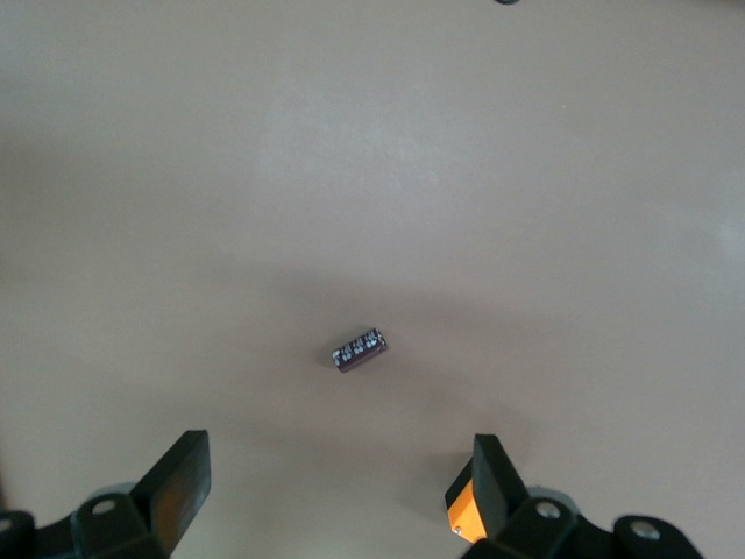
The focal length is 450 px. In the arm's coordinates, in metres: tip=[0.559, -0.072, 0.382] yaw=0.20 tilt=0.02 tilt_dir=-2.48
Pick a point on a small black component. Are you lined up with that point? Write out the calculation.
Small black component: at (363, 348)
Where the gripper would land: (370, 290)
Error right in the picture ≈ -0.008 m
Error up in the picture ≈ -0.065 m
Picture right, in the arm's axes = (cos(yaw), sin(yaw)) = (cos(0.20), sin(0.20)) = (0.980, 0.199)
Picture up, in the arm's axes = (-sin(yaw), cos(yaw)) = (-0.199, 0.980)
Move = error right × picture right + error up × picture up = -0.008 × (0.980, 0.199) + (-0.065) × (-0.199, 0.980) = (0.005, -0.065) m
Goal = tip + move = (0.559, -0.072) + (0.005, -0.065) = (0.564, -0.137) m
Length of the move = √(0.005² + (-0.065)²) = 0.065 m
Lined up (within 0.02 m)? 0.065 ≥ 0.02, so no
